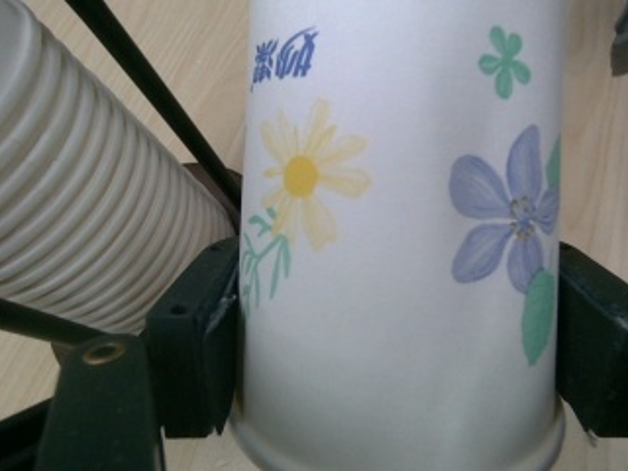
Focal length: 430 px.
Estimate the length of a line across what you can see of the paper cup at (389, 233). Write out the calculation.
Real span: about 4.5 cm
Edges: (243, 233), (557, 235)
Span in pixels = sqrt((557 - 243)^2 + (235 - 233)^2) = 314 px
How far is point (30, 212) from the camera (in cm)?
9.6
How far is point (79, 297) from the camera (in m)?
0.12
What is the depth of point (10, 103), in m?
0.09
